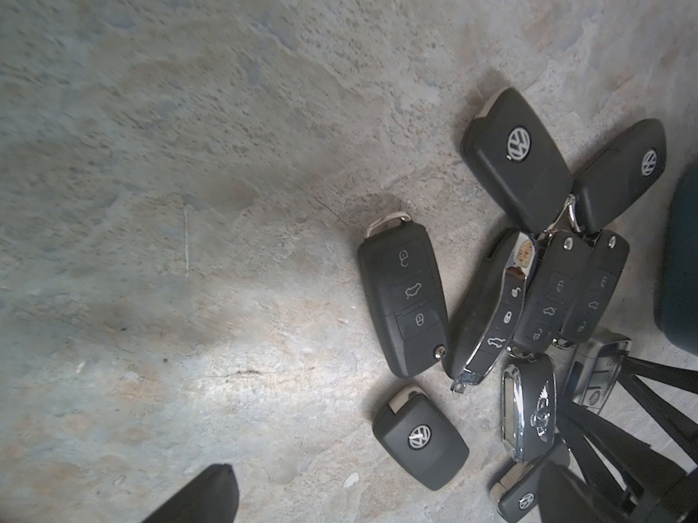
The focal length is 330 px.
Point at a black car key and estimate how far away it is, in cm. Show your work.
Position in the image: (402, 287)
Endpoints: (384, 217), (424, 369)
Apparent span = sqrt((424 - 384)^2 + (369 - 217)^2) = 157 px
True span ≈ 6.7 cm
Distance = focal length * true span / apparent span = 330 * 6.7 / 157 = 14.1 cm
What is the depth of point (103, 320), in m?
0.111
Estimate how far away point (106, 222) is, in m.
0.104
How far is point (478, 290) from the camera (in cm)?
16.1
